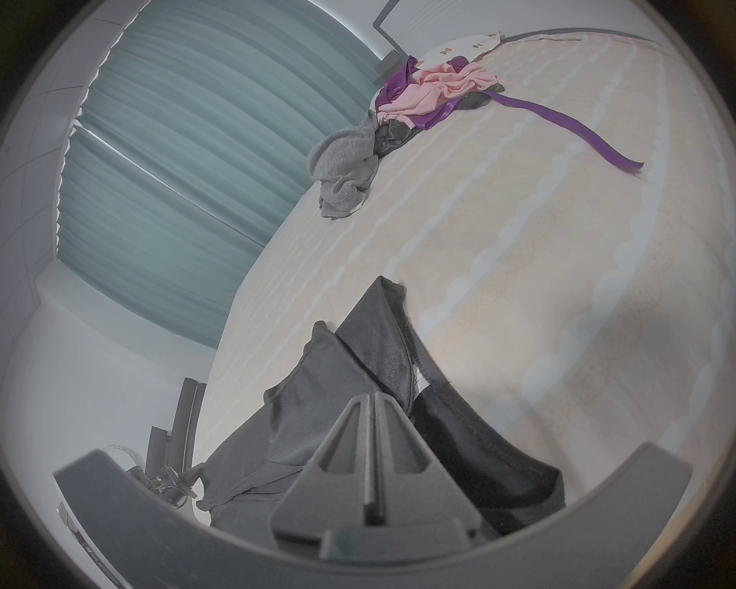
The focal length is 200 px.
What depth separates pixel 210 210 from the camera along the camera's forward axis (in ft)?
4.16

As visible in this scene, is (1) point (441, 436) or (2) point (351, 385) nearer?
(1) point (441, 436)

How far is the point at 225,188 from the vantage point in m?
1.21

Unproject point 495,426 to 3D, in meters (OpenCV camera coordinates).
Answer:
(0.065, 0.066, 0.078)

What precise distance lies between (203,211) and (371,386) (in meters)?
1.90

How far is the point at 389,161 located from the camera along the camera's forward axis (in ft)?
1.14

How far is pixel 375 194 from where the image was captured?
0.31 metres

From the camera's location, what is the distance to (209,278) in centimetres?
162.6

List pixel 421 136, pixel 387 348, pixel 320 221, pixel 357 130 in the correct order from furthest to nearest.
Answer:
1. pixel 320 221
2. pixel 357 130
3. pixel 421 136
4. pixel 387 348

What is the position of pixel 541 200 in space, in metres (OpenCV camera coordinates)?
(0.127, -0.069, 0.108)

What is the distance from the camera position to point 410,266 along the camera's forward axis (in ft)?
0.58

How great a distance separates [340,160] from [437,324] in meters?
0.35

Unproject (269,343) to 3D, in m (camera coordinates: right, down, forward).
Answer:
(-0.186, 0.092, 0.348)

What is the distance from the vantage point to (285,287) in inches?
16.76

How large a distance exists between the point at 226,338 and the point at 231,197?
1.11 metres

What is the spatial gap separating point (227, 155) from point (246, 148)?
0.500 feet

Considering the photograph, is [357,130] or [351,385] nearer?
[351,385]

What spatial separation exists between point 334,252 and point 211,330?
2572 millimetres

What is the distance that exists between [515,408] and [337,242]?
12.19 inches

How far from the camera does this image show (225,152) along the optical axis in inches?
41.29

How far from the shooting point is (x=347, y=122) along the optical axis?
1193 millimetres

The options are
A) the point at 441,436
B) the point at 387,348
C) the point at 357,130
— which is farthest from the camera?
the point at 357,130

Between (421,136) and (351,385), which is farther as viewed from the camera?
(421,136)
